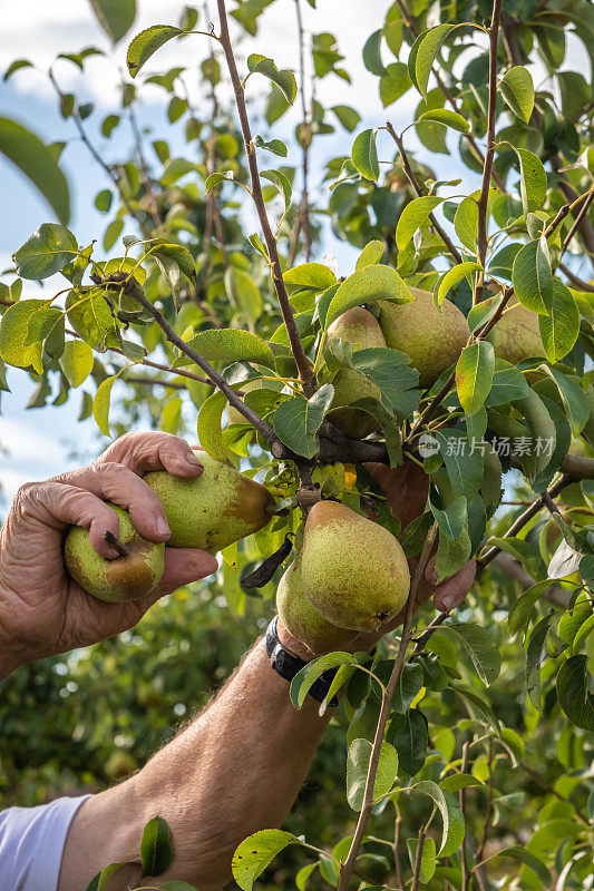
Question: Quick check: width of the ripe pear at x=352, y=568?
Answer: ~2.6 inches

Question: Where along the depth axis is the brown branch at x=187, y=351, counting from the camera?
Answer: ~33.2 inches

